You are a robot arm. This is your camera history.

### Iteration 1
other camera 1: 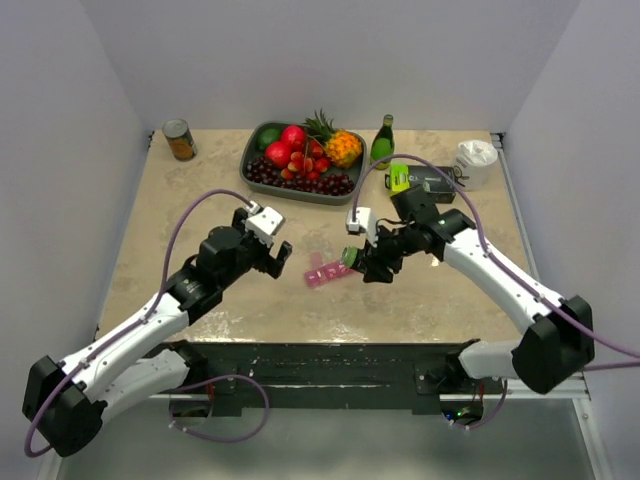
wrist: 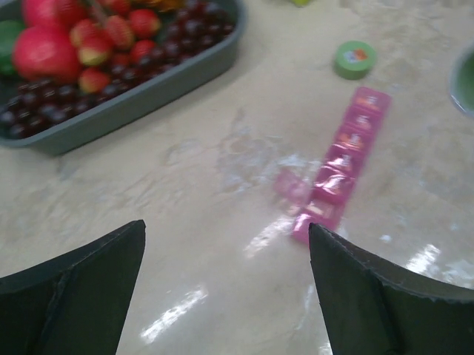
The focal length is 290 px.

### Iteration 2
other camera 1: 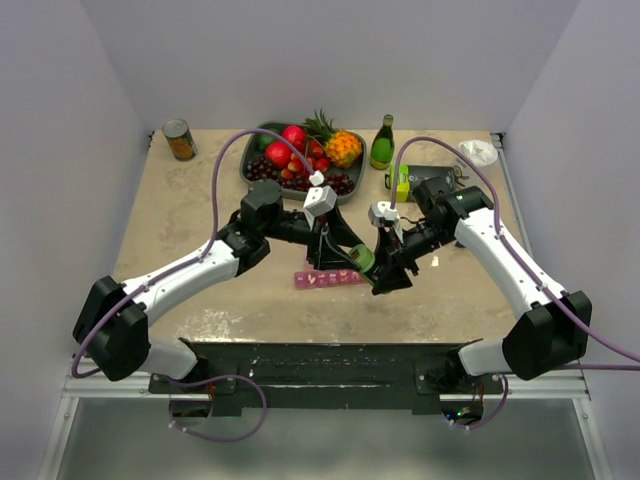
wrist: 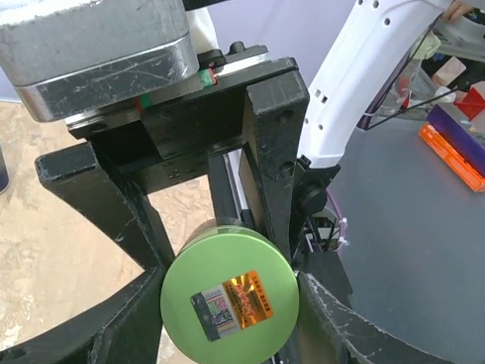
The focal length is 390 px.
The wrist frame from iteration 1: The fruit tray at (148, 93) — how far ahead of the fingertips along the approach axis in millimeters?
225 millimetres
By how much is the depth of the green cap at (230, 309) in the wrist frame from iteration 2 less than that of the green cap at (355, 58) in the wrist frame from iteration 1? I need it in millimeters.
225 millimetres
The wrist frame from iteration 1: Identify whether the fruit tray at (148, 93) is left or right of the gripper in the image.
left
